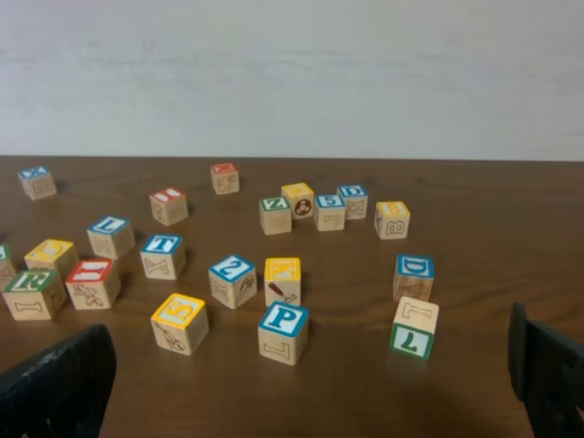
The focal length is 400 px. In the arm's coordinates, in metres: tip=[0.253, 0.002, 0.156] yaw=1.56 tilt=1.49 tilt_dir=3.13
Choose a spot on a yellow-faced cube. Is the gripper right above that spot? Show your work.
Yellow-faced cube: pixel (391, 218)
Where the gripper would land: below the picture
Gap right in the picture ~ 0.086 m
Gap up in the picture ~ 0.306 m
Picture right, in the arm's axes = (cos(yaw), sin(yaw)) = (cos(1.56), sin(1.56)) = (0.011, 1.000)
Picture up, in the arm's axes = (-sin(yaw), cos(yaw)) = (-1.000, 0.011)
Move = gap right * picture right + gap up * picture up = 0.086 * (0.011, 1.000) + 0.306 * (-1.000, 0.011) = (-0.305, 0.089) m
Target = tip + move = (0.253, 0.002) + (-0.305, 0.089) = (-0.052, 0.091) m
Length of the move = sqrt((-0.305)**2 + 0.089**2) = 0.318 m
Lined up (within 0.02 m)? 0.318 >= 0.02, so no
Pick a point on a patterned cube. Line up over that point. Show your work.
Patterned cube: pixel (231, 274)
Where the gripper would land: below the picture
Gap right in the picture ~ -0.067 m
Gap up in the picture ~ 0.201 m
Picture right, in the arm's axes = (cos(yaw), sin(yaw)) = (cos(1.56), sin(1.56)) = (0.011, 1.000)
Picture up, in the arm's axes = (-sin(yaw), cos(yaw)) = (-1.000, 0.011)
Move = gap right * picture right + gap up * picture up = -0.067 * (0.011, 1.000) + 0.201 * (-1.000, 0.011) = (-0.202, -0.065) m
Target = tip + move = (0.253, 0.002) + (-0.202, -0.065) = (0.051, -0.063) m
Length of the move = sqrt((-0.202)**2 + (-0.065)**2) = 0.212 m
Already lined up (within 0.02 m)? 0.212 >= 0.02, so no
